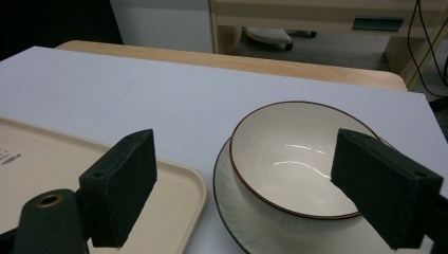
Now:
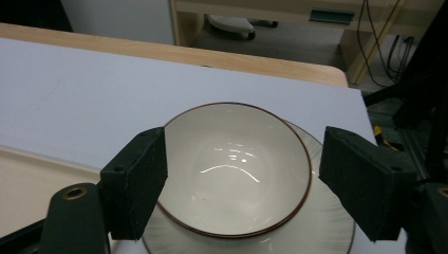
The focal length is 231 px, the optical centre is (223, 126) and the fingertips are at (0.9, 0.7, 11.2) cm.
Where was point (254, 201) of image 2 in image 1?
[325, 196]
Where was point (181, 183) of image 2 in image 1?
[251, 176]
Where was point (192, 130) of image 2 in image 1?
[264, 127]
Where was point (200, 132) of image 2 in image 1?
[270, 129]
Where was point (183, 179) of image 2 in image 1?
[252, 172]
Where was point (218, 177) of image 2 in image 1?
[286, 172]
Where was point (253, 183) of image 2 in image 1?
[322, 180]
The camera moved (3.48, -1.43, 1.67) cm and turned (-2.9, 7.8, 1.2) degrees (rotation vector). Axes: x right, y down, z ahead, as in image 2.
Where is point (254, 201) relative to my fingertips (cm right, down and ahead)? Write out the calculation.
Match in image 1: (325, 196)
Lens distortion: small
With the camera's turn undone = (325, 196) rotated by (2.9, -7.8, -1.2) degrees = (289, 179)
Shift in x = 289 - 254 = 35 px
Pixels from centre = 289 - 223 = 66 px
Depth = (focal length * move right - pixels from centre * move ahead) / shift = (231 * 3.48 - 66 * 1.67) / 35 = (803.88 - 110.22) / 35 = 693.66 / 35 = 19.8 cm
Right of the camera = (x - centre x) * depth / focal length = (254 - 223) * 19.8 / 231 = 2.7 cm
Down from the camera = (y - centre y) * depth / focal length = (201 - 126) * 19.8 / 231 = 6.4 cm
From the fingertips = (right, down, depth) - fingertips = (2.7, 6.4, 19.8) - (0.9, 0.7, 11.2) = (1.8, 5.7, 8.6) cm
Between the fingers? no
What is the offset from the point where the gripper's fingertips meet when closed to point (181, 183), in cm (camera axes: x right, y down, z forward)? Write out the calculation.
Match in image 1: (251, 176)
Lens distortion: small
With the camera's turn undone = (251, 176) rotated by (2.9, -7.8, -1.2) degrees = (220, 163)
Shift in x = 220 - 181 = 39 px
Pixels from centre = 220 - 223 = -3 px
Depth = (focal length * move right - pixels from centre * move ahead) / shift = (231 * 3.48 - (-3) * 1.67) / 39 = (803.88 - (-5.01)) / 39 = 808.89 / 39 = 20.7 cm
Right of the camera = (x - centre x) * depth / focal length = (181 - 223) * 20.7 / 231 = -3.8 cm
Down from the camera = (y - centre y) * depth / focal length = (183 - 126) * 20.7 / 231 = 5.1 cm
From the fingertips = (right, down, depth) - fingertips = (-3.8, 5.1, 20.7) - (0.9, 0.7, 11.2) = (-4.7, 4.4, 9.5) cm
Between the fingers? no
